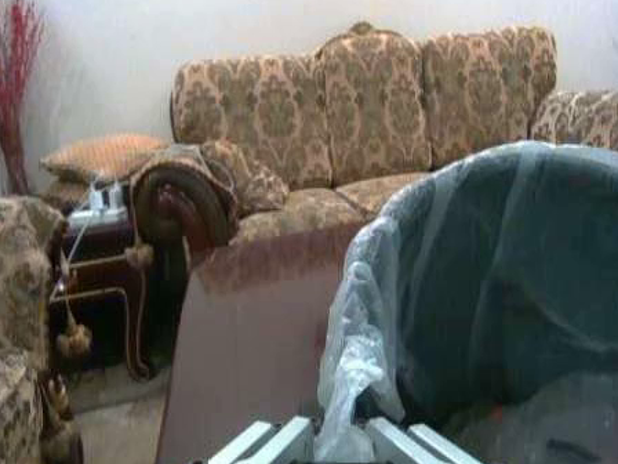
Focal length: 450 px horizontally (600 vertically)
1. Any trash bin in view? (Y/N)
Y.
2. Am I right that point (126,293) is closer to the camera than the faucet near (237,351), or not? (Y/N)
No faucet in view.
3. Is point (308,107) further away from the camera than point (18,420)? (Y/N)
Y.
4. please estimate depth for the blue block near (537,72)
No blue block visible.
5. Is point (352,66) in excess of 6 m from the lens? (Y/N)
N.
